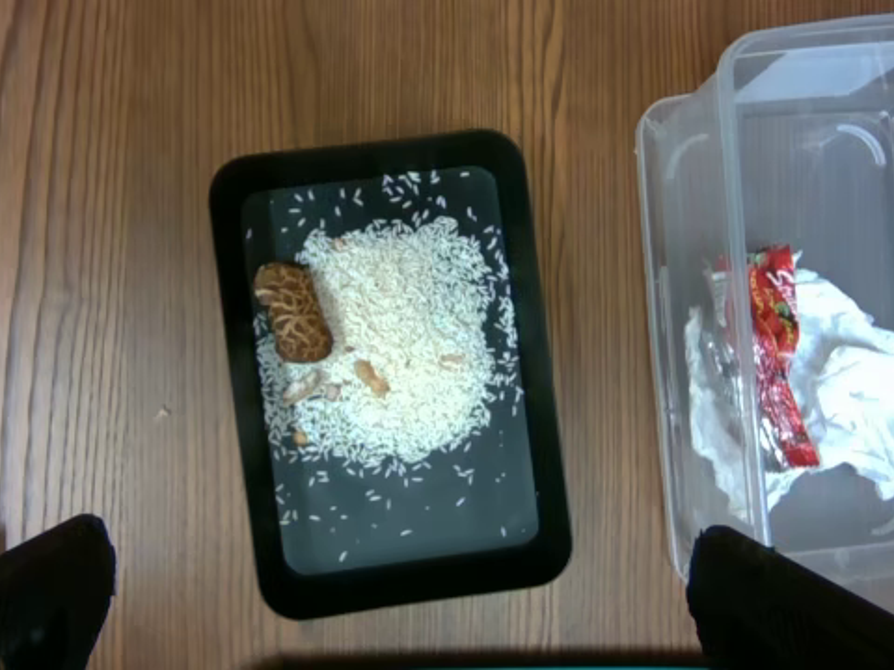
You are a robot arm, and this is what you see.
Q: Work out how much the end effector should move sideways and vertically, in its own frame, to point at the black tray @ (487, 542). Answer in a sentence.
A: It's 5.4cm right and 22.2cm down.
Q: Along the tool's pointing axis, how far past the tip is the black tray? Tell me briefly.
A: 22.4cm in the pointing direction.
